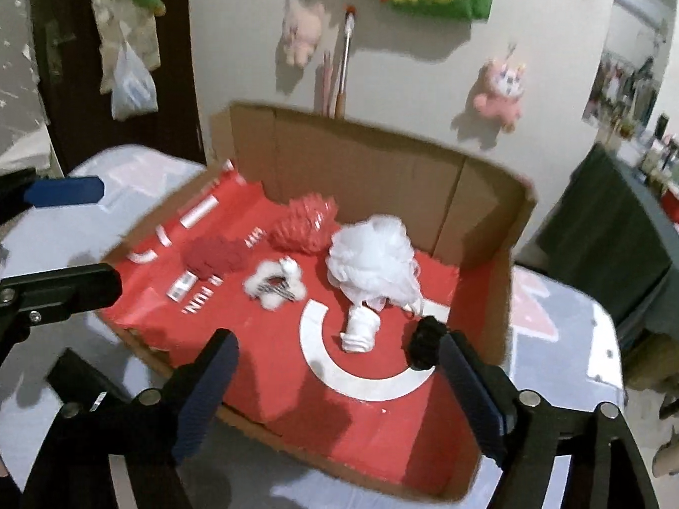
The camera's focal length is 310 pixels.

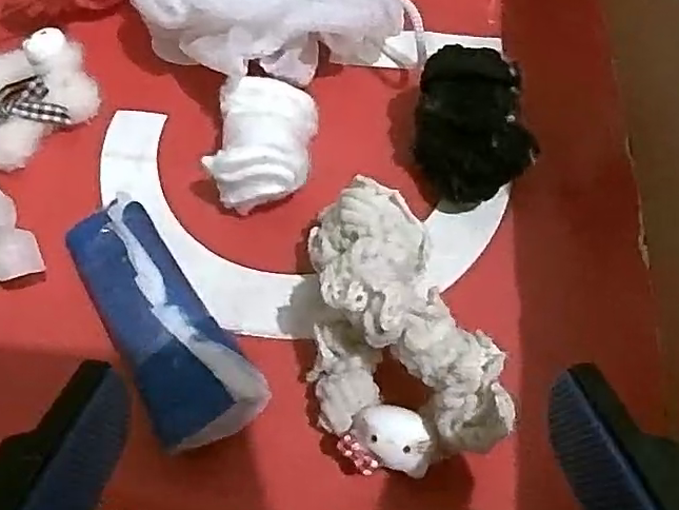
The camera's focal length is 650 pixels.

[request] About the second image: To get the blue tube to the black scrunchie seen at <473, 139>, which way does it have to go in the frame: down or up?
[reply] up
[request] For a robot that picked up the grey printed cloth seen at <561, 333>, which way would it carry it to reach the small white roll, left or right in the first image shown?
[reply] left
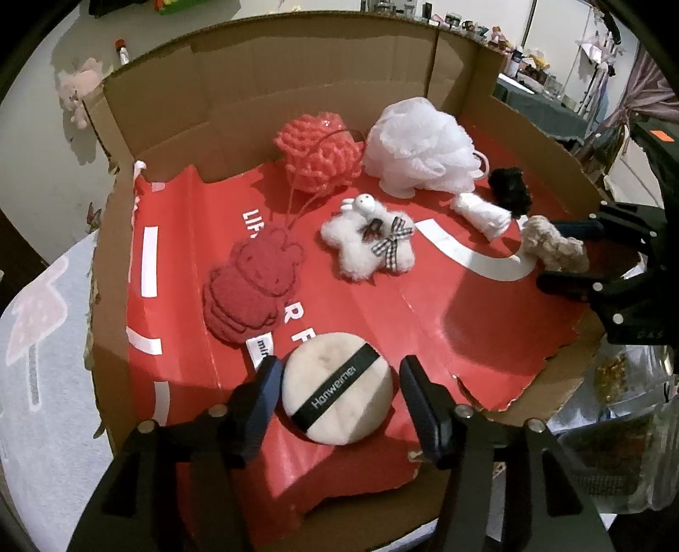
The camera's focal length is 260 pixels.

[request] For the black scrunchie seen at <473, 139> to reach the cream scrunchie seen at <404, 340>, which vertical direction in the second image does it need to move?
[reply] down
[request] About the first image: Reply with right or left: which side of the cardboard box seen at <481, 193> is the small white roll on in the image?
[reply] left
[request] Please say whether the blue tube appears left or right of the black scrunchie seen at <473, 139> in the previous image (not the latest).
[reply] left
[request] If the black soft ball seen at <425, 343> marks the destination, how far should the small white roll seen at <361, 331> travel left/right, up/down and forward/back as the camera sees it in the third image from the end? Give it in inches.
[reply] right 2, down 0, back 0
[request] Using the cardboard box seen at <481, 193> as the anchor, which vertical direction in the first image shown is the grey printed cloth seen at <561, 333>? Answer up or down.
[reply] down
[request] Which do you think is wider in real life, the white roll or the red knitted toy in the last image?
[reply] red knitted toy
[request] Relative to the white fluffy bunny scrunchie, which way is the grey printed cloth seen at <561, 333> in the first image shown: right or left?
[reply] right
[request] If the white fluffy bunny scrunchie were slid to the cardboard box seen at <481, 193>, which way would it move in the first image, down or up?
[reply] up
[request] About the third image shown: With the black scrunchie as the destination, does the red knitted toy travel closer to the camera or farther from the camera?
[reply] farther
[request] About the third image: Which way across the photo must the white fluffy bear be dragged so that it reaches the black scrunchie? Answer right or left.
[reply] right
